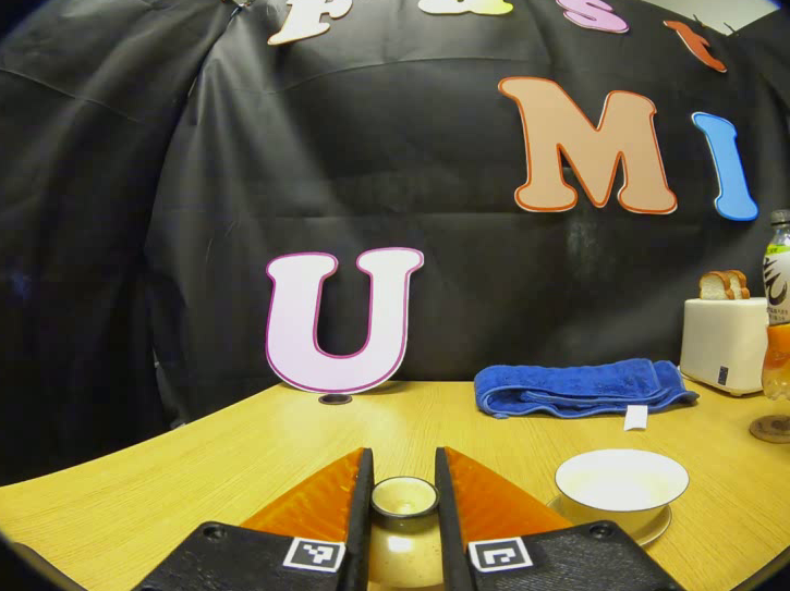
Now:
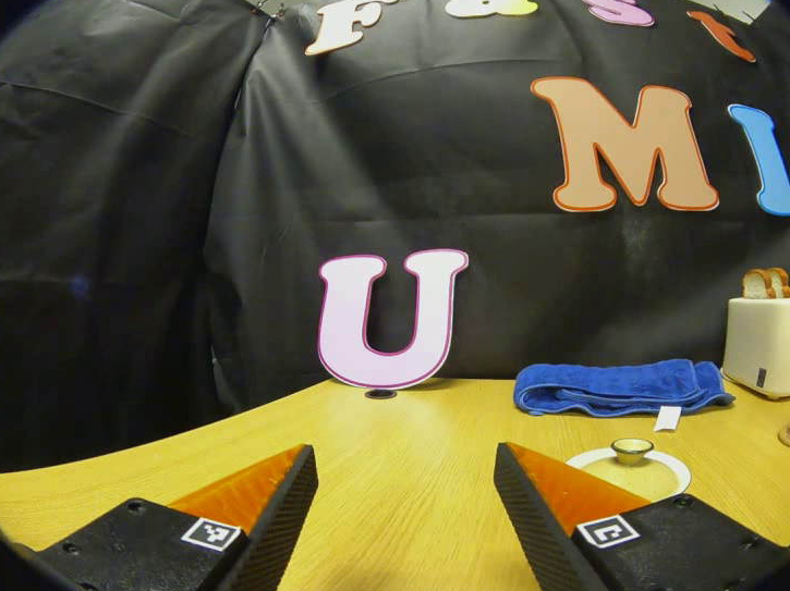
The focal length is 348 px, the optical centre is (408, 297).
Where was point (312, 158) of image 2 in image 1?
[263, 149]
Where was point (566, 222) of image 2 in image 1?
[525, 222]
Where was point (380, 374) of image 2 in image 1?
[333, 378]
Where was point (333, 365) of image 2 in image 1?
[283, 368]
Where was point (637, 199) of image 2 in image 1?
[598, 201]
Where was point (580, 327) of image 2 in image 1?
[537, 327]
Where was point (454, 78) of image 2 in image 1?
[419, 74]
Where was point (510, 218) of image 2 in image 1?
[468, 217]
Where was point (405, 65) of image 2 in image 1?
[370, 58]
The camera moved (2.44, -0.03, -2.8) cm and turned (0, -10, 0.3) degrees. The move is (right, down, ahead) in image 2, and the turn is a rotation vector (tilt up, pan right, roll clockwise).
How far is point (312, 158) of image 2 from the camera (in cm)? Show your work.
Match in image 1: (263, 149)
Lens distortion: too large to triangulate
Depth ~ 74.8 cm
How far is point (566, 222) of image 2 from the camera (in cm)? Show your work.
Match in image 1: (525, 222)
Lens distortion: too large to triangulate
Depth ~ 59.4 cm
